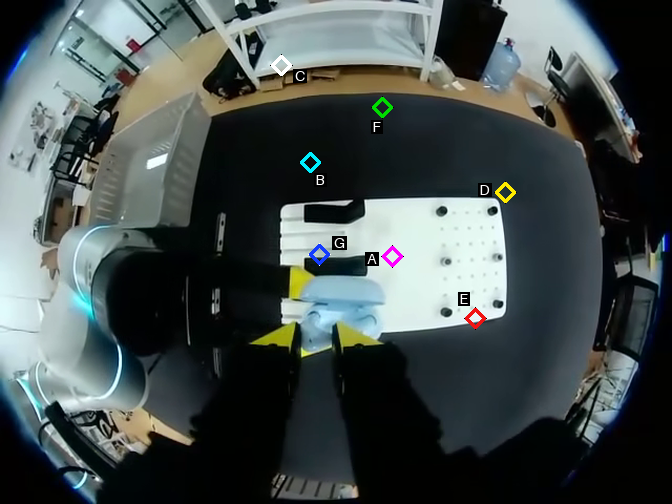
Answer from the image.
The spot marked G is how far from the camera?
26.1 cm
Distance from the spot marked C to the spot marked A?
148.8 cm
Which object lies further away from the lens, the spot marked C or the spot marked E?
The spot marked C
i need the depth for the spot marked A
24.7 cm
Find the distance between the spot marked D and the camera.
23.3 cm
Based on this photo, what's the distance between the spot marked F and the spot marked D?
22.1 cm
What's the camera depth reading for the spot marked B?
28.3 cm
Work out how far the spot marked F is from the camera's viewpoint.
27.9 cm
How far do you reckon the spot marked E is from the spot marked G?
21.4 cm
